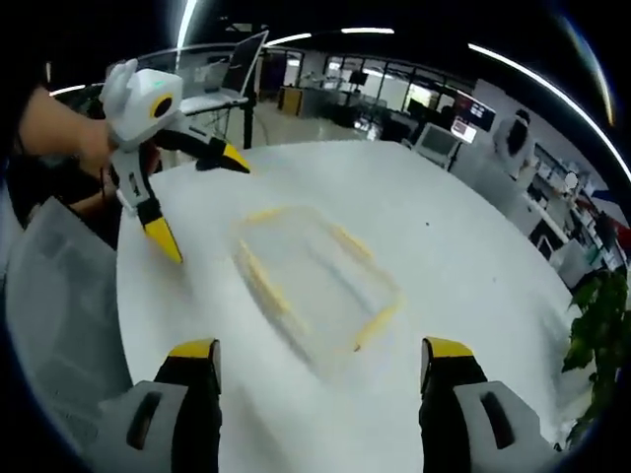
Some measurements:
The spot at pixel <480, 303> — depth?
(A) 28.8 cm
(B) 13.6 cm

(A)

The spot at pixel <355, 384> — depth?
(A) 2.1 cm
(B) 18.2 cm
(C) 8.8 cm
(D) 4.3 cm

(B)

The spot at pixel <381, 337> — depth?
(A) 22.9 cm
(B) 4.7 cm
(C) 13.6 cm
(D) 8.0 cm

(A)

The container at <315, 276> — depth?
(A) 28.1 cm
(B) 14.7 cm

(A)

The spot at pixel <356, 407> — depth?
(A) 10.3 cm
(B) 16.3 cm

(B)

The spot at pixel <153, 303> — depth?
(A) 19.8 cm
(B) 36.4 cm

(A)

